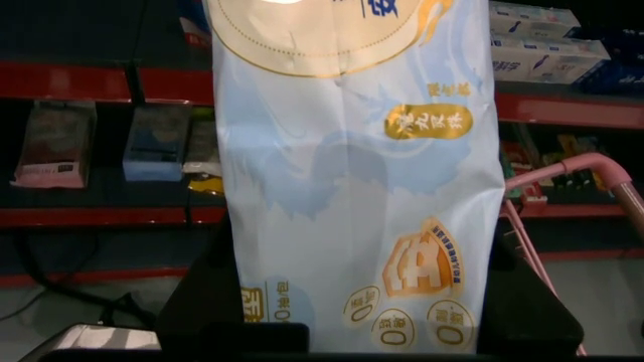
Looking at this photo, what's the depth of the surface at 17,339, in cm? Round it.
I'd estimate 98 cm.

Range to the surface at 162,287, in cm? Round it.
I'd estimate 107 cm.

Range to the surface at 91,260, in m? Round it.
1.00 m, roughly.

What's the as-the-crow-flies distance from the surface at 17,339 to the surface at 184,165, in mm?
Somewhere around 833 mm.

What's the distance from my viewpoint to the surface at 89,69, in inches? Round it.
Approximately 14 in.

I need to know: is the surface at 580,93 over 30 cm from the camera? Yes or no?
Yes

